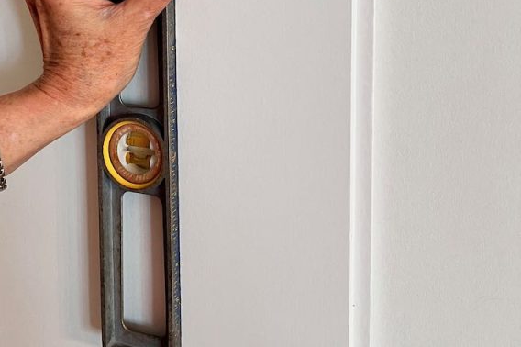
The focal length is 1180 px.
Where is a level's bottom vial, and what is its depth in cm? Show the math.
Position in the image: (133, 154)
Edge pixels: (120, 122), (146, 188)
Size in pixels = sqrt((146 - 120)^2 + (188 - 122)^2) = 71 px
True size: about 5.1 cm
Depth = focal length * true size / size in pixels = 1180 * 5.1 / 71 = 84.8 cm
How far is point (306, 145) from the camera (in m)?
0.786
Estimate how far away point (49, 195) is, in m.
0.905
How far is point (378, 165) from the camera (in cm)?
78.6
